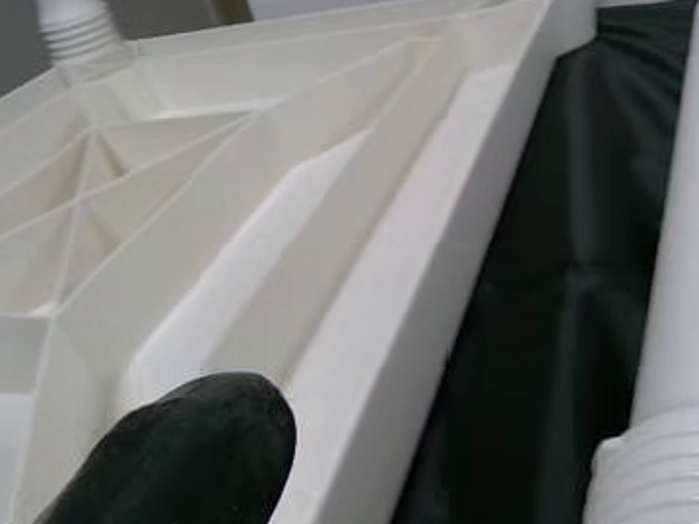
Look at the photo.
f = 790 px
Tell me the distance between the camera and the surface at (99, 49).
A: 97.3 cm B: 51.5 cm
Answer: B
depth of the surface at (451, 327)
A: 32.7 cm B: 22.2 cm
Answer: B
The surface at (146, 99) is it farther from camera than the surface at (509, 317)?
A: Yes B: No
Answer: A
